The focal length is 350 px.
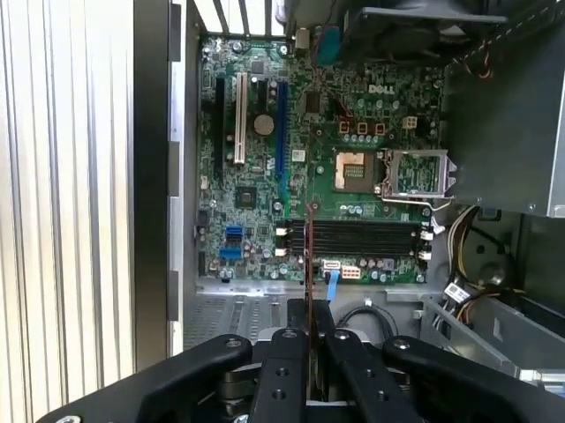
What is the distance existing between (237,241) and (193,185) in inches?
2.81

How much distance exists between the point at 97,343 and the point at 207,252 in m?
0.166

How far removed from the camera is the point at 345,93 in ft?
1.152

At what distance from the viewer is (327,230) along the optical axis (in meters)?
0.363

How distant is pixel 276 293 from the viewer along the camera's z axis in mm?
385

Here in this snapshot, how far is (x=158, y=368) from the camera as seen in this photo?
3.72 inches

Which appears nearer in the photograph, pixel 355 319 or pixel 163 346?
pixel 163 346

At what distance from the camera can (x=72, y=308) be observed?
0.380 m

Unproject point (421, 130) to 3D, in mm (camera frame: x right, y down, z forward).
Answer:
(142, -87, 357)

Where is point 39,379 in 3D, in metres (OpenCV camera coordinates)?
(-0.275, 0.185, 0.388)

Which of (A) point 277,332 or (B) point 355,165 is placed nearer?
(A) point 277,332

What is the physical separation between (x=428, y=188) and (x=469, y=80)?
4.25 inches

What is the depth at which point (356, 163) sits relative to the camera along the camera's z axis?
14.07 inches

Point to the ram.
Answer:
(310,256)

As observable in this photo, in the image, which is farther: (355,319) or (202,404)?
(355,319)

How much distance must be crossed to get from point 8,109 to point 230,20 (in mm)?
246

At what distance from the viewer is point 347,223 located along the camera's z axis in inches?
14.31

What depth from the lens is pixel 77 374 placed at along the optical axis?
1.278 feet
